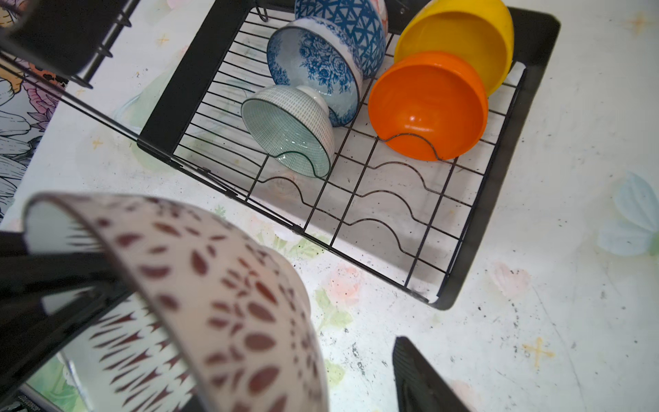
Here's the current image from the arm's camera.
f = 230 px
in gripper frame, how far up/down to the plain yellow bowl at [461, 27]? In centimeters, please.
up: 13.9
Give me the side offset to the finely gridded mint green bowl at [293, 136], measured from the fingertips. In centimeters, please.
left: 3.3
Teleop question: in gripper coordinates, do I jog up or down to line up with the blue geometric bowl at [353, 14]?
up
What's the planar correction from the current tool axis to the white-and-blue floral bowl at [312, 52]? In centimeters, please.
left: 0.9, then up: 13.0
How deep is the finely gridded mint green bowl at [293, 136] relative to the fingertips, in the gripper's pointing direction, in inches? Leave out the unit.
9.6
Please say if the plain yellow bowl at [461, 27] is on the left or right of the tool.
right
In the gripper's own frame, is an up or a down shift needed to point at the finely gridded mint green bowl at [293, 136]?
up
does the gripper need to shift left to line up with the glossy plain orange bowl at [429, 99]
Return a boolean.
false
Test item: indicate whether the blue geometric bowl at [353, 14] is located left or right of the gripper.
right
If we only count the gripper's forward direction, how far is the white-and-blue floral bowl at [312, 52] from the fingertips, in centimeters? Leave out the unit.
27.5
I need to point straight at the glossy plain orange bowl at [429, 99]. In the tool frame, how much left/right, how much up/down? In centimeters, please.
right: 11.5, then up: 8.3
